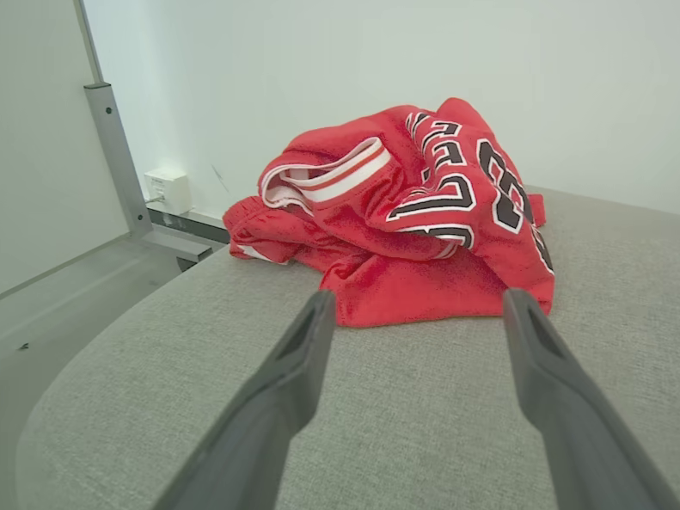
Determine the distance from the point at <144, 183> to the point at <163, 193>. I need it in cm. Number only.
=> 5.1
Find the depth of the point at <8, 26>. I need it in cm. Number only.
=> 74.7
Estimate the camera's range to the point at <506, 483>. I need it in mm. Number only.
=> 181
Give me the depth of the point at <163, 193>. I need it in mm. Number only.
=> 1083
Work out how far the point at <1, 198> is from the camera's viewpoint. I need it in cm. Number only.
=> 80.8
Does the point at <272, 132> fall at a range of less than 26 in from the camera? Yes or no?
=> no
